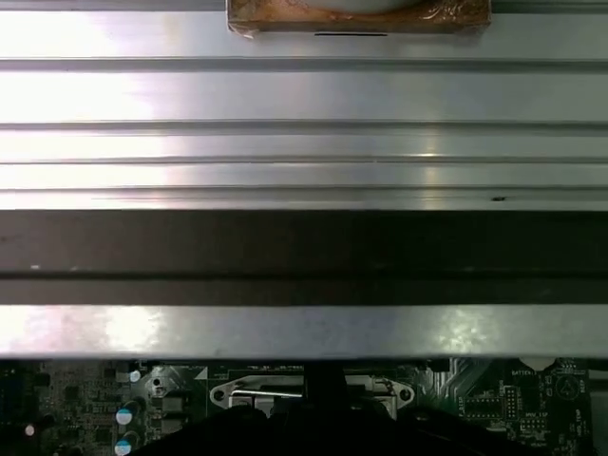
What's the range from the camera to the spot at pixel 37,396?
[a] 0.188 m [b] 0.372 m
[a]
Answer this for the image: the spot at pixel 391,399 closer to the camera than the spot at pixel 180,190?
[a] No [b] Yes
[b]
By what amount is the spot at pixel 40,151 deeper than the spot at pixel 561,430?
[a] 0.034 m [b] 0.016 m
[a]
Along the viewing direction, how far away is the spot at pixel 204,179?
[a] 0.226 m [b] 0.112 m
[a]
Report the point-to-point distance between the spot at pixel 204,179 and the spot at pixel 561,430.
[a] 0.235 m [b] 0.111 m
[a]
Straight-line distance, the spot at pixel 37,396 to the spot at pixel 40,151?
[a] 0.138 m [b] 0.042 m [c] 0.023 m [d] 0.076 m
[a]
